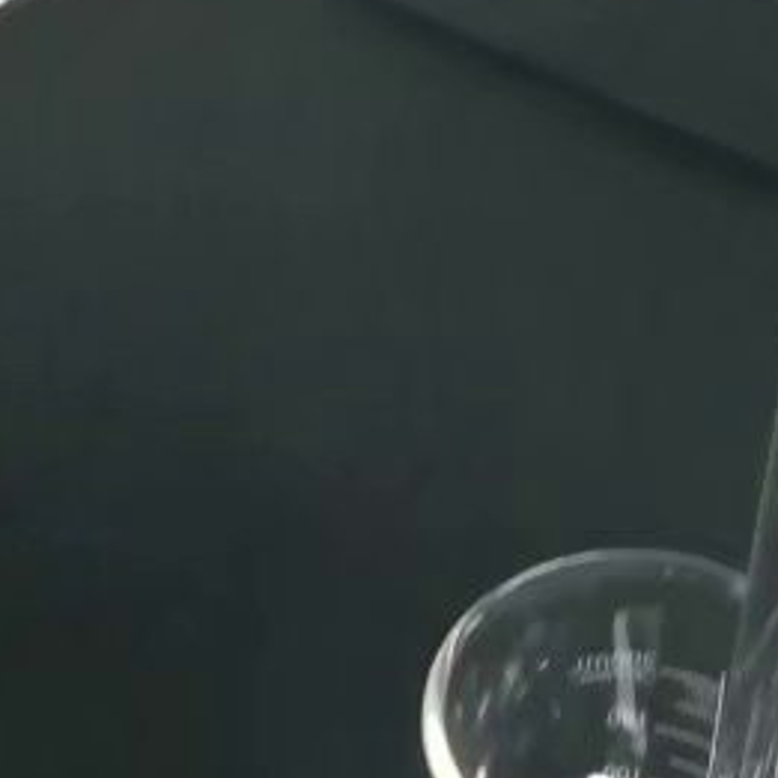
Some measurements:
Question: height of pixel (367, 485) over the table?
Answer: Relative to the table, the height of pixel (367, 485) is 0 cm.

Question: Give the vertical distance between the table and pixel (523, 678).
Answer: Measured up from the table, pixel (523, 678) is at 8 cm.

